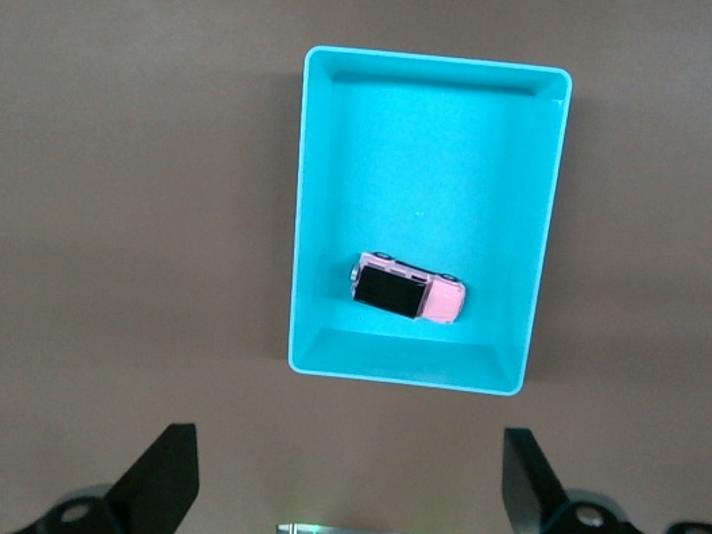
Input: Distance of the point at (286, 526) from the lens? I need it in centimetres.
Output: Looks like 71.5cm.
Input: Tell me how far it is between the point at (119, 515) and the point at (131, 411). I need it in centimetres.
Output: Approximately 64.0cm.
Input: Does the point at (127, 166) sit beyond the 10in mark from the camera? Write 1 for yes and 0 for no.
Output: 1
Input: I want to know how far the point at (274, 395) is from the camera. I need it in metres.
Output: 0.667m.
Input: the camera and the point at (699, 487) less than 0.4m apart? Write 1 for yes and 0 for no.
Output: 0
